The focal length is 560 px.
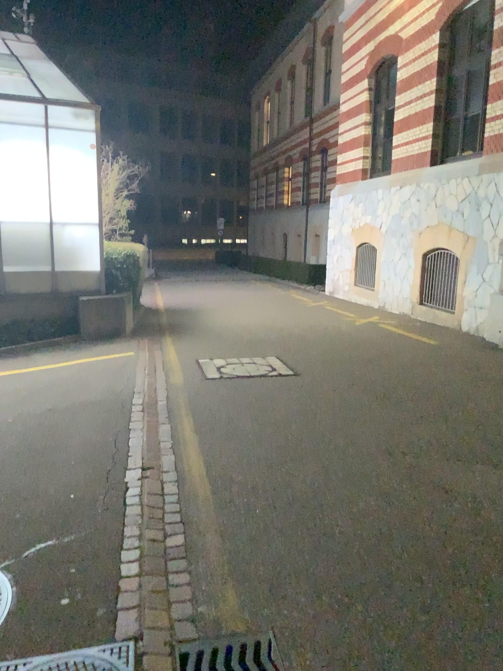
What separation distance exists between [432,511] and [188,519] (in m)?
1.39

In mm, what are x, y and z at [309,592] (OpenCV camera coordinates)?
(261, 1173, 2473)

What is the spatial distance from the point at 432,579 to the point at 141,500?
1.66m

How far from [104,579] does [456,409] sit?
3.48 meters

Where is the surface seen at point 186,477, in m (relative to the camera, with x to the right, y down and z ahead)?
(-0.42, 0.97, 3.64)

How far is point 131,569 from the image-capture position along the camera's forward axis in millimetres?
2611

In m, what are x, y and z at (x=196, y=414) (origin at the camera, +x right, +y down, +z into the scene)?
(-0.47, 0.75, 4.88)

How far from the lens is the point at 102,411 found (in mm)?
4949

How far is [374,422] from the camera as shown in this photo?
4.68m

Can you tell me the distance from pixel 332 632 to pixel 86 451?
2.42 metres

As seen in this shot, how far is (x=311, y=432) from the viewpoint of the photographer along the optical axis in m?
4.47

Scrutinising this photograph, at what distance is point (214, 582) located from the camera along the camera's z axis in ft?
8.39

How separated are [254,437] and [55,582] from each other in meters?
2.07

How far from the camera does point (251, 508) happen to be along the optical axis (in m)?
3.24

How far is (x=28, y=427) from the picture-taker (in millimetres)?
4629

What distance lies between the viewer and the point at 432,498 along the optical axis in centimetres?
334

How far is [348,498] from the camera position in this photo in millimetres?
3352

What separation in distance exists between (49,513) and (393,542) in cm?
190
